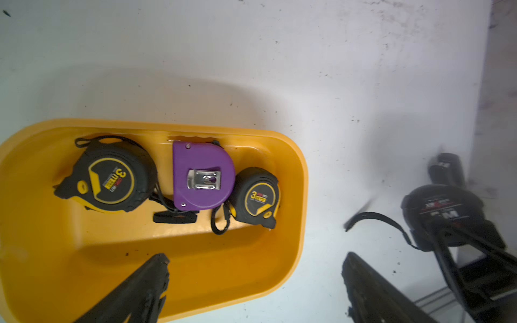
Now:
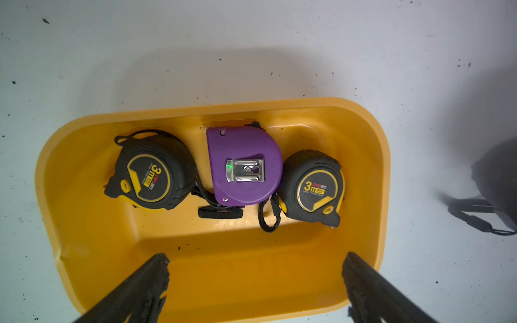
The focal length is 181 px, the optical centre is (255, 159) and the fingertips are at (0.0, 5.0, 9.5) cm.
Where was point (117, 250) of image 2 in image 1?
[56, 256]
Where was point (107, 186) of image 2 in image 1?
[59, 187]
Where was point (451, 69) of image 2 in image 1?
[348, 122]
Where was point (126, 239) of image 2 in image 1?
[67, 245]
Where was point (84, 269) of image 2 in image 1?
[19, 275]
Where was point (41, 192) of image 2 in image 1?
out of view
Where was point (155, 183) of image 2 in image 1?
[117, 186]
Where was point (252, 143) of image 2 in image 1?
[212, 157]
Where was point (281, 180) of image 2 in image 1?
[233, 189]
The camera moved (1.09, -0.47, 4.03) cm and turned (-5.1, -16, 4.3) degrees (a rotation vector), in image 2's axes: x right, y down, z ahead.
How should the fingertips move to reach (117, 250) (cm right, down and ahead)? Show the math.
In image 1: (56, 256)
Lens distortion: small
Corrected for the turn = (56, 256) rotated by (5.1, 16, -4.3) degrees = (153, 229)
Parallax in x = 153 − 117 = 36 px
Pixels from centre = 153 − 255 = -102 px
Depth = (focal length × move right − pixels from centre × move ahead) / parallax = (181 × 1.09 − (-102) × 4.03) / 36 = (197.29 − (-411.06)) / 36 = 608.35 / 36 = 16.9 cm
Right of the camera ≈ -12.9 cm
Down from the camera ≈ 7.9 cm
Offset = (right, down, depth) − fingertips = (-12.9, 7.9, 16.9) − (0.0, 5.0, 9.5) = (-12.9, 2.9, 7.4) cm
If I closed now, would that point be between the fingertips? no
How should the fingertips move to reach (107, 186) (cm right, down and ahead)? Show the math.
In image 1: (59, 187)
Lens distortion: small
Corrected for the turn = (59, 187) rotated by (5.1, 16, -4.3) degrees = (148, 176)
Parallax in x = 148 − 107 = 41 px
Pixels from centre = 148 − 255 = -107 px
Depth = (focal length × move right − pixels from centre × move ahead) / parallax = (181 × 1.09 − (-107) × 4.03) / 41 = (197.29 − (-431.21)) / 41 = 628.5 / 41 = 15.3 cm
Right of the camera = (x − centre x) × depth / focal length = (107 − 255) × 15.3 / 181 = -12.5 cm
Down from the camera = (y − centre y) × depth / focal length = (186 − 159) × 15.3 / 181 = 2.3 cm
Offset = (right, down, depth) − fingertips = (-12.5, 2.3, 15.3) − (0.0, 5.0, 9.5) = (-12.5, -2.7, 5.8) cm
If I closed now, would that point be between the fingertips? no
